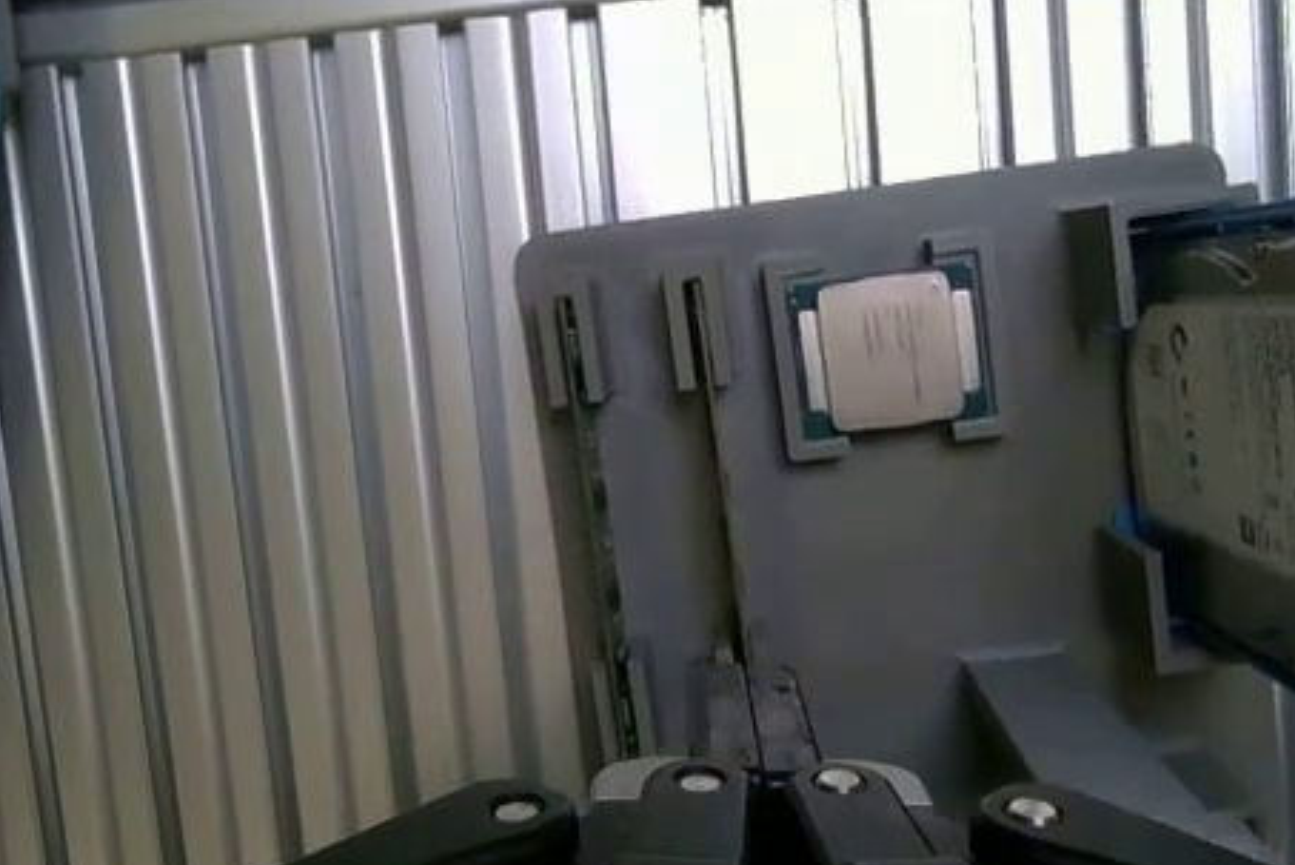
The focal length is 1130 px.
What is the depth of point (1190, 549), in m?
0.291
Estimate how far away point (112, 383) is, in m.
0.354
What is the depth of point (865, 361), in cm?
31.6
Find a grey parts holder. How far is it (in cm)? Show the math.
Location: (871, 560)
Edges: (865, 192), (952, 800)
Apparent size = sqrt((952 - 865)^2 + (800 - 192)^2) = 614 px
Real size ≈ 18.5 cm
Depth = focal length * real size / apparent size = 1130 * 18.5 / 614 = 34.0 cm
